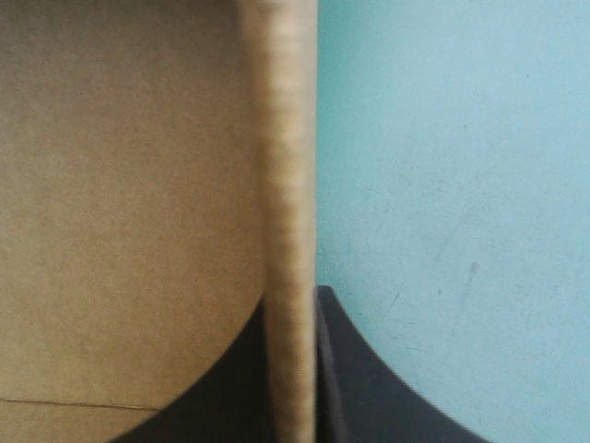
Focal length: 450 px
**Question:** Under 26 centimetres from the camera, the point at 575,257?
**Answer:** no

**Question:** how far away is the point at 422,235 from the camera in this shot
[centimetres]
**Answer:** 42.4

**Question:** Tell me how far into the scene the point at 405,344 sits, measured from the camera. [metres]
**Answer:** 0.393

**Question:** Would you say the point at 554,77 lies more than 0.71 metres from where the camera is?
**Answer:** no

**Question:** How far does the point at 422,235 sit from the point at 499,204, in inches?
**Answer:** 3.0

